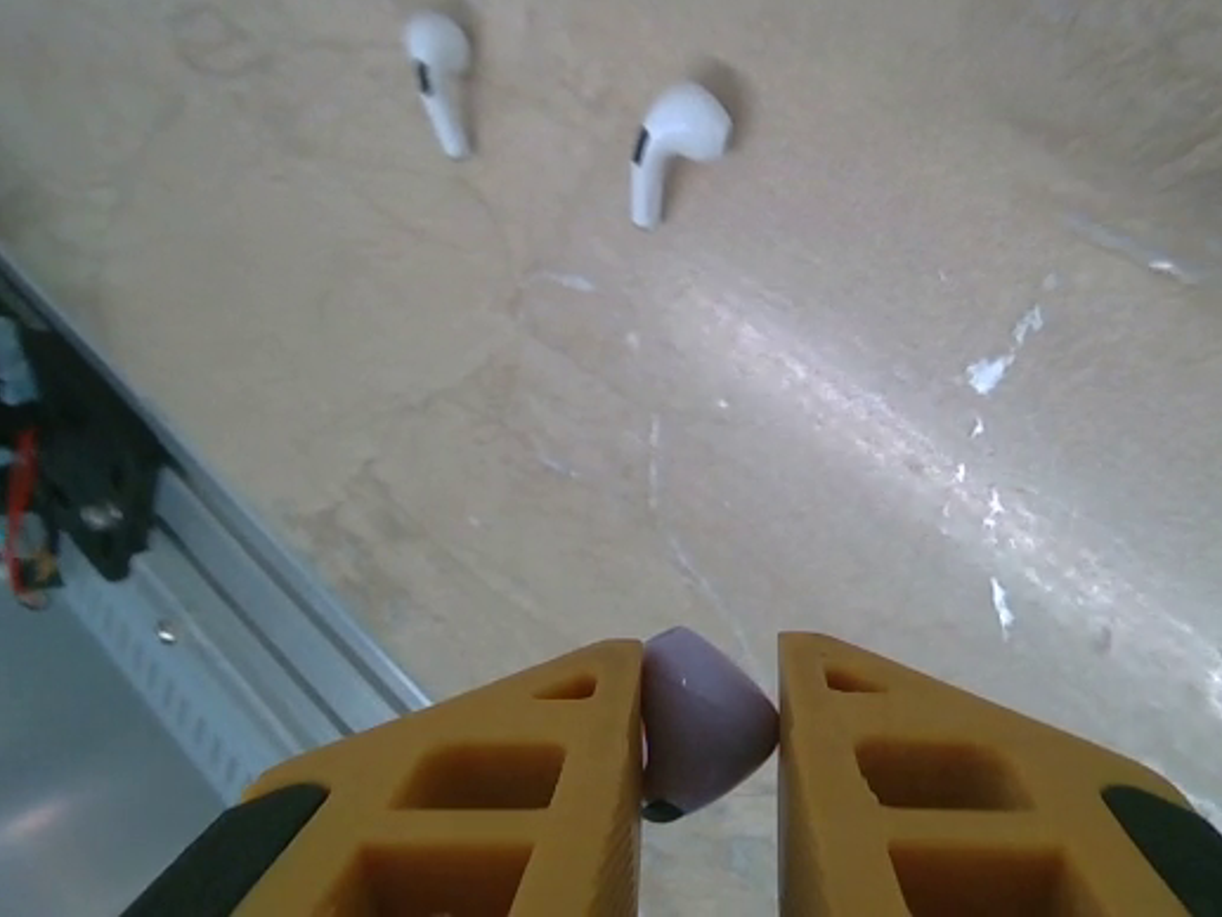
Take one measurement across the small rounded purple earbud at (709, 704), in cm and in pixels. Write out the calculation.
True size ≈ 1.5 cm
Edge pixels: (707, 640), (712, 801)
Apparent size = √((712 − 707)² + (801 − 640)²) = 161 px
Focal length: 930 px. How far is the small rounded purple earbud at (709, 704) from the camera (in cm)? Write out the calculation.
Distance from the camera = focal length × true size / apparent size = 930 × 1.5 / 161 = 8.7 cm
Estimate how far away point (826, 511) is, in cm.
19.2
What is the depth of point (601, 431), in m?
0.221
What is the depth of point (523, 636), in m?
0.250
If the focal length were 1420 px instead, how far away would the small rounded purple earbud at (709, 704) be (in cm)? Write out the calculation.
Distance from the camera = focal length × true size / apparent size = 1420 × 1.5 / 161 = 13.2 cm
